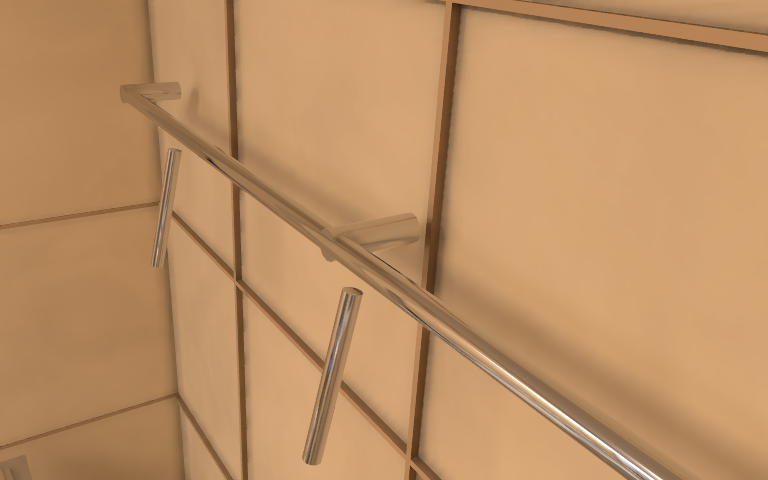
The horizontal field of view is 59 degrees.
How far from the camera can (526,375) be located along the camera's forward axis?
50.0 cm

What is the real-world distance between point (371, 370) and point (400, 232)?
32.4 cm

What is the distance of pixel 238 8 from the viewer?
1.159m

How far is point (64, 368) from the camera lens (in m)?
1.773

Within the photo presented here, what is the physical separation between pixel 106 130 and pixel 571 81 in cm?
131.3

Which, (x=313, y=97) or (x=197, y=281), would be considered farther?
(x=197, y=281)

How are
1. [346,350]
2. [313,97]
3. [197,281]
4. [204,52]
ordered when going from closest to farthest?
[346,350] < [313,97] < [204,52] < [197,281]

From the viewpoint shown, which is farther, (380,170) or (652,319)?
(380,170)

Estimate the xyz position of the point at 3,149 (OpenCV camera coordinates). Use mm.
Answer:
(-843, -201, 1507)

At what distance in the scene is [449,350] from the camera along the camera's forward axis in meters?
0.829

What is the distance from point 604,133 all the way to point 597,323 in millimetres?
174

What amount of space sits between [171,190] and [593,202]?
0.648m

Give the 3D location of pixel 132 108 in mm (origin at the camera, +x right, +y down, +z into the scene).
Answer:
(-603, -315, 1632)

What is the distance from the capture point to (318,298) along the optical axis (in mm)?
1105

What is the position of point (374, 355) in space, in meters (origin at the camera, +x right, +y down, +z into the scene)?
(-0.014, 0.167, 0.986)

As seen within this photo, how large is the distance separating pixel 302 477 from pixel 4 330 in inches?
34.33

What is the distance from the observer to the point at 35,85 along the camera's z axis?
1497 mm

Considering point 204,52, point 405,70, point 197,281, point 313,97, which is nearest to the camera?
point 405,70

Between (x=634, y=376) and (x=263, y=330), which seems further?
(x=263, y=330)

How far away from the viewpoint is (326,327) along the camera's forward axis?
43.31 inches

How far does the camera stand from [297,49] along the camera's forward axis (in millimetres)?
1011

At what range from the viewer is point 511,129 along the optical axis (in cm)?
67.3

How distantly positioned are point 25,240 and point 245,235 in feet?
2.099
